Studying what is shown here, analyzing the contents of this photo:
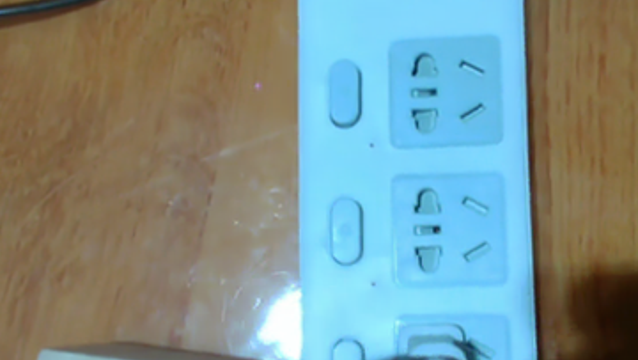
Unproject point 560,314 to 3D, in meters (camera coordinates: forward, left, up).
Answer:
(0.258, -0.079, -0.044)

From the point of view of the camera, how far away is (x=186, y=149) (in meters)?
0.286

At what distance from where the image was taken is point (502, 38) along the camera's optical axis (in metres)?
0.243

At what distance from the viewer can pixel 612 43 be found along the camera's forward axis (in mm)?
271

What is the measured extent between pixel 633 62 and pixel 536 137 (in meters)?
0.041

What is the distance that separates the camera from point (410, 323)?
232 mm

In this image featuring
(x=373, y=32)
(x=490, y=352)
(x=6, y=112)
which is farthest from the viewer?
(x=6, y=112)

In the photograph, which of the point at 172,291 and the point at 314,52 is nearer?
the point at 314,52

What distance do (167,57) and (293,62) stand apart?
46 mm

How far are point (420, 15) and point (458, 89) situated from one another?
1.03 inches

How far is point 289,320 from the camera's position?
10.65 inches

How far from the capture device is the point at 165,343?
27.5 cm

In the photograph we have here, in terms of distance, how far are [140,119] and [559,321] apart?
161 mm

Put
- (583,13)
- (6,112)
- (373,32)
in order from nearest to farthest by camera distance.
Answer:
(373,32)
(583,13)
(6,112)

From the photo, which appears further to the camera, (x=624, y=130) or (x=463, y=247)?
(x=624, y=130)

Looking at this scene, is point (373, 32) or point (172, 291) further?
point (172, 291)

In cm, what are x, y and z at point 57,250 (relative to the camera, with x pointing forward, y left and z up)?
(28.6, 9.2, -2.5)

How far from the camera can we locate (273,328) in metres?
0.271

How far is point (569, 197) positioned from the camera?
26.4 cm

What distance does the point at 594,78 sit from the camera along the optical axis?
27.0 centimetres

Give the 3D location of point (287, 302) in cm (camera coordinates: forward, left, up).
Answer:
(27.2, 1.1, -4.2)

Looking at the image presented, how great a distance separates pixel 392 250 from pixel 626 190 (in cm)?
8.6

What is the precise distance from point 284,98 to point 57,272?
0.101m
